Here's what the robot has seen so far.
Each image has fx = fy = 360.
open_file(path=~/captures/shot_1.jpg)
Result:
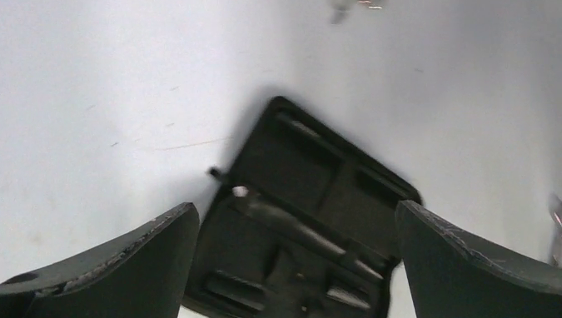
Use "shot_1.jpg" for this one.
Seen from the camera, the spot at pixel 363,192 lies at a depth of 387 millimetres.
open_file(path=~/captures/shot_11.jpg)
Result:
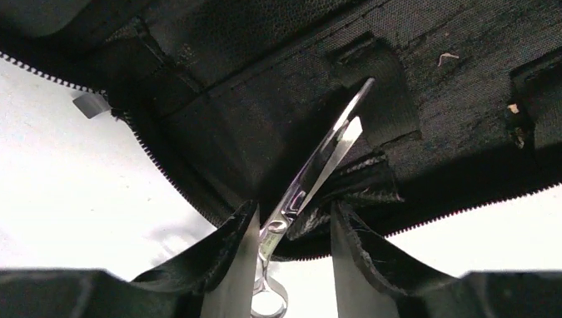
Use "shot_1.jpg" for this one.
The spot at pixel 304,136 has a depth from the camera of 361 millimetres.
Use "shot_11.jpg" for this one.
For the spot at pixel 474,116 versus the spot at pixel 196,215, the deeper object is the spot at pixel 196,215.
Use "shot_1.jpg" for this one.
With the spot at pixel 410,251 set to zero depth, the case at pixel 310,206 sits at 236 millimetres.
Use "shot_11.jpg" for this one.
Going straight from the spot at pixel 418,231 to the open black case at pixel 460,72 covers 89 millimetres.
